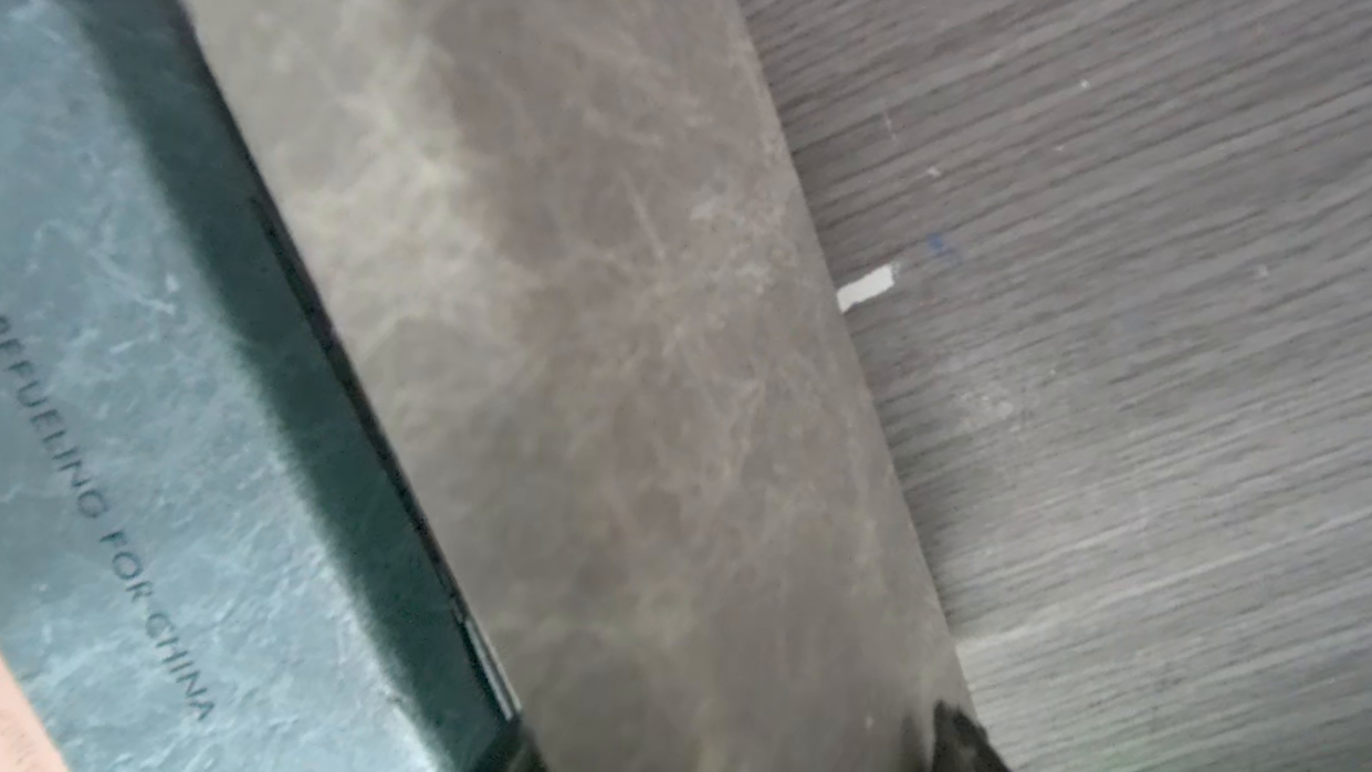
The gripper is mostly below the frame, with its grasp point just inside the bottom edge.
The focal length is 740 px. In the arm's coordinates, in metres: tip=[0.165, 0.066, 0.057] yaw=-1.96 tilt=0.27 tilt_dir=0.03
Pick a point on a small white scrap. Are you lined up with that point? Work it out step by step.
Small white scrap: pixel (875, 283)
Spot straight below the gripper: (792, 545)
Gap right in the image ≈ 0.014 m
Gap up in the image ≈ 0.048 m
Image right, in the arm's axes = (cos(yaw), sin(yaw)) = (cos(-1.96), sin(-1.96)) = (-0.379, -0.925)
Image up, in the arm's axes = (-sin(yaw), cos(yaw)) = (0.925, -0.379)
Move = gap right × image right + gap up × image up = 0.014 × (-0.379, -0.925) + 0.048 × (0.925, -0.379) = (0.039, -0.031) m
Target = tip + move = (0.165, 0.066) + (0.039, -0.031) = (0.204, 0.035) m
Length of the move = √(0.039² + (-0.031)²) = 0.050 m
Lined up (within 0.02 m)? 0.050 ≥ 0.02, so no
